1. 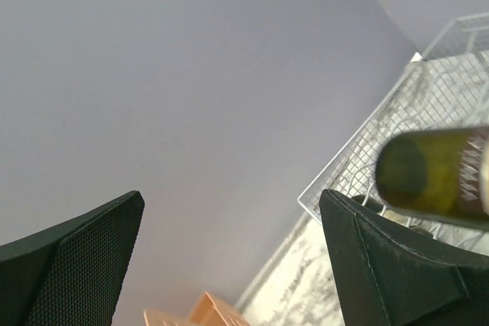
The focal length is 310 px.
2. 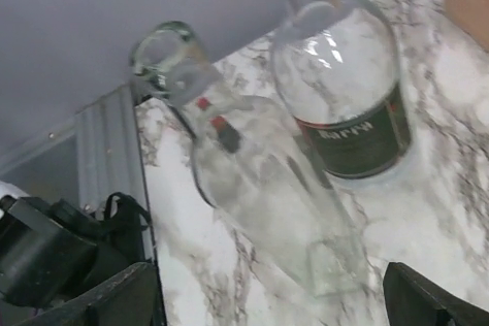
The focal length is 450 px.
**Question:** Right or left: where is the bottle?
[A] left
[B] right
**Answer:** [B]

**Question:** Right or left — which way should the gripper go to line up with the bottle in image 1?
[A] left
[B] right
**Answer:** [B]

